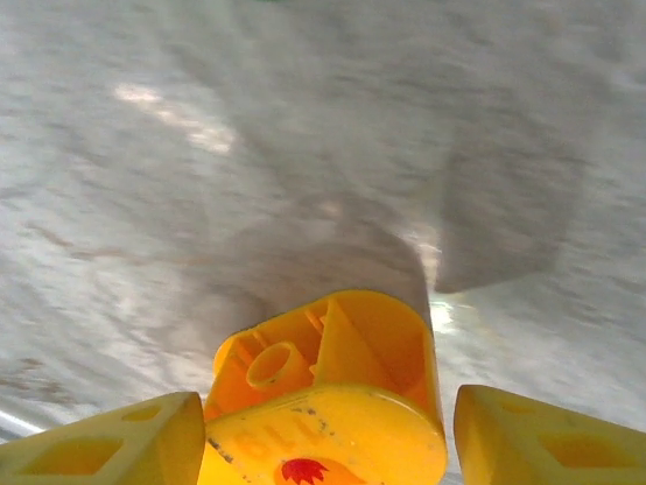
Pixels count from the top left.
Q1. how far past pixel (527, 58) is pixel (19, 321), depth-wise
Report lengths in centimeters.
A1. 5.1 cm

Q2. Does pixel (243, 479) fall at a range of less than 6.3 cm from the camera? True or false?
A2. False

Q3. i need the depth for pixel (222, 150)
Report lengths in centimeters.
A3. 9.7 cm

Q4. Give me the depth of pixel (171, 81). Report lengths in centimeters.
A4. 9.1 cm

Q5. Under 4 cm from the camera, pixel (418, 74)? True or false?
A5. False

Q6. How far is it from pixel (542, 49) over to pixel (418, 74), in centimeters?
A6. 2.2 cm

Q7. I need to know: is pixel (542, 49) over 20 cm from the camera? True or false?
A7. False

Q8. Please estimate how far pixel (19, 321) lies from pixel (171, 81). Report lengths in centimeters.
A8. 8.9 cm

